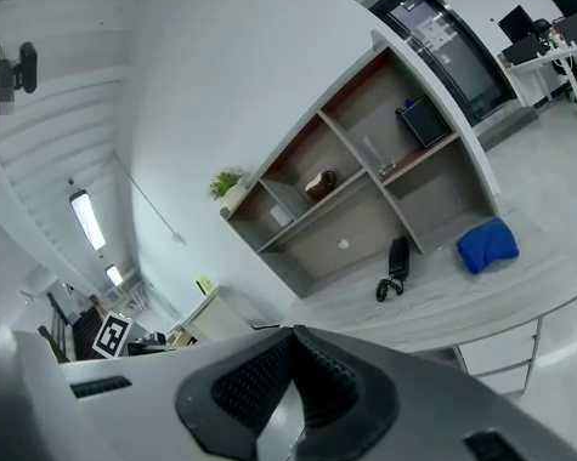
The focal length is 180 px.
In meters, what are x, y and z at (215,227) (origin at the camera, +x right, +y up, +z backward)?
(-0.502, 0.023, -1.226)

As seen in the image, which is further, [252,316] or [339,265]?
[252,316]

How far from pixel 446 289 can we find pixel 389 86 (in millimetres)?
590

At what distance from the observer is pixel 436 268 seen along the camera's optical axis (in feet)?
1.371

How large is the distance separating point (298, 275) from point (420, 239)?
60.2 cm

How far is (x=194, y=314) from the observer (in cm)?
120.1

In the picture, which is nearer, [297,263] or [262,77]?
[262,77]

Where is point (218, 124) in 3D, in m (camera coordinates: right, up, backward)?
(-0.339, 0.508, -0.791)

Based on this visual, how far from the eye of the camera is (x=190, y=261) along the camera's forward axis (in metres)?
1.760

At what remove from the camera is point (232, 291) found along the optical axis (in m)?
1.620

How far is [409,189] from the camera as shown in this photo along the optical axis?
0.550m

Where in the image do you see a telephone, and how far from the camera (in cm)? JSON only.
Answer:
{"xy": [397, 261], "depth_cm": 49.6}

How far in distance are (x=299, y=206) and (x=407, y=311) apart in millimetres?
513

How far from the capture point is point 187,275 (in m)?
2.027

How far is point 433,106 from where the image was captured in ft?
1.123

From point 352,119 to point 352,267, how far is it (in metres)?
0.593

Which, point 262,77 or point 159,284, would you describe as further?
point 159,284

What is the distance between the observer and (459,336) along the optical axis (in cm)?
24.0
